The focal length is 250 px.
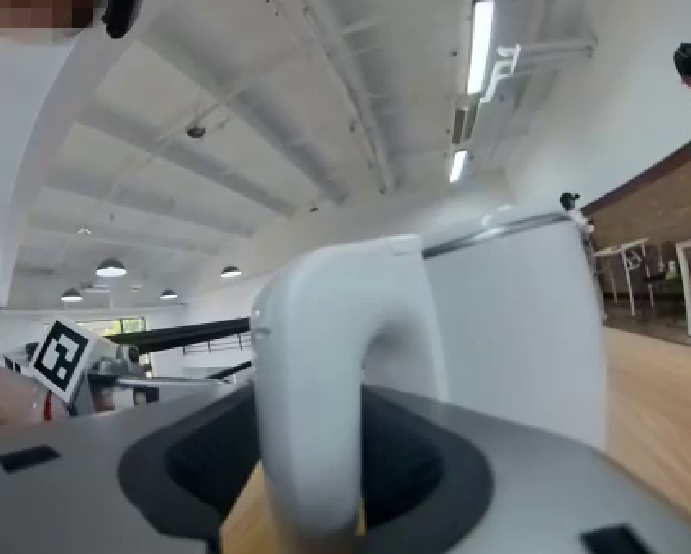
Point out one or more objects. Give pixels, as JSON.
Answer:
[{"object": "white handle", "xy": [320, 367]}]

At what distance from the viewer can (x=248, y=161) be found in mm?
4053

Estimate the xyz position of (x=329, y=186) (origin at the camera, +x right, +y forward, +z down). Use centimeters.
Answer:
(-33.1, 556.6, -213.1)

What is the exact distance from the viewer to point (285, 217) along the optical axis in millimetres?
6703

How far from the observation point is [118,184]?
10.000ft

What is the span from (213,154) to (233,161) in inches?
16.52

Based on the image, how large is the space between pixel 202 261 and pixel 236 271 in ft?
8.989

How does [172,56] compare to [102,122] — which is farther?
[102,122]

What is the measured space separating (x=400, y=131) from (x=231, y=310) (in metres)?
6.838

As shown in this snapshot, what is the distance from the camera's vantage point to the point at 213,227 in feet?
18.489

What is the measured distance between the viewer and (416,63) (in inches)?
95.71

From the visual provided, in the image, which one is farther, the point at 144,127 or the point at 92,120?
the point at 144,127

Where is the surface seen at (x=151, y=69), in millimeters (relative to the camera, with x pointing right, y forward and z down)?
(-2041, 1662, -2279)

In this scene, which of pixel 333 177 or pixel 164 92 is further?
pixel 333 177

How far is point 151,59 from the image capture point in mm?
1551

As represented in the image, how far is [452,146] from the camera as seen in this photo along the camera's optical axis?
4616mm

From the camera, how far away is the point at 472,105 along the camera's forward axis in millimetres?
2527

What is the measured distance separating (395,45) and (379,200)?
412.1cm
